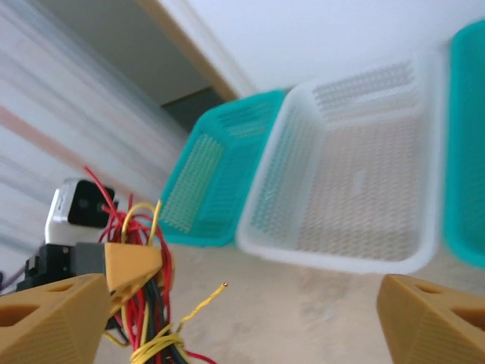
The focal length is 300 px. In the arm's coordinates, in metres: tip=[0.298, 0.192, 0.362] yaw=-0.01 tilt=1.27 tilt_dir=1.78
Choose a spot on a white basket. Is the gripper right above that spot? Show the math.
White basket: pixel (344, 197)
Where the gripper would land: below the image
Gap right in the image ≈ -0.037 m
Gap up in the image ≈ 0.272 m
Image right, in the arm's axes = (cos(yaw), sin(yaw)) = (cos(-0.01), sin(-0.01)) = (1.000, -0.010)
Image up, in the arm's axes = (-sin(yaw), cos(yaw)) = (0.010, 1.000)
Move = gap right × image right + gap up × image up = -0.037 × (1.000, -0.010) + 0.272 × (0.010, 1.000) = (-0.034, 0.272) m
Goal = tip + move = (0.298, 0.192) + (-0.034, 0.272) = (0.264, 0.464) m
Length of the move = √((-0.034)² + 0.272²) = 0.274 m
Lined up (within 0.02 m)? 0.274 ≥ 0.02, so no
